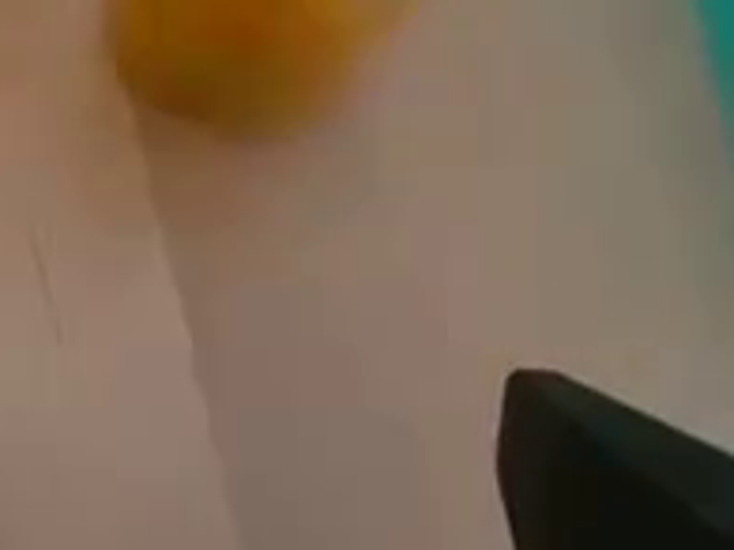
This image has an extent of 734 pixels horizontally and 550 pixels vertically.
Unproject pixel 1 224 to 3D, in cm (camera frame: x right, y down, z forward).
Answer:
(-5.3, -0.7, 17.1)

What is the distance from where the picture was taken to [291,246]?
186 mm

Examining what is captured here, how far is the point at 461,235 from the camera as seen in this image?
0.197 meters

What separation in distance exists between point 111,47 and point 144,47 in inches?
0.66

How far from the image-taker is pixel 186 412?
17.4 centimetres

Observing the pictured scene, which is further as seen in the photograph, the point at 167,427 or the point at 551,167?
the point at 551,167

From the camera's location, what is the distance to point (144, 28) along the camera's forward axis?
6.53 inches

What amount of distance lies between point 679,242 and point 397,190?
0.048 metres

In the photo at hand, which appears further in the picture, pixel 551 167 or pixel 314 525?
pixel 551 167

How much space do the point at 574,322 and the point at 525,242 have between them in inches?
0.56

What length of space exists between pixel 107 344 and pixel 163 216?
0.022 m

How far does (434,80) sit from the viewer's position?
0.664 ft

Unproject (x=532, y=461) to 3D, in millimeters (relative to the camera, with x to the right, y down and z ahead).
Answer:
(13, 15, 104)

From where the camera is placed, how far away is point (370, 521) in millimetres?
180

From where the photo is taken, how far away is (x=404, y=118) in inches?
7.82

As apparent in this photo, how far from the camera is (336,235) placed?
190 mm

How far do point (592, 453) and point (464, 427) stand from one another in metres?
0.095

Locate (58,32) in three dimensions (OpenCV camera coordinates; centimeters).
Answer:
(-4.7, -3.7, 18.2)

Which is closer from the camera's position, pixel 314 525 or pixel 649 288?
pixel 314 525

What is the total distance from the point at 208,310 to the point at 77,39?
47 mm

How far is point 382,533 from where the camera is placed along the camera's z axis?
0.180m
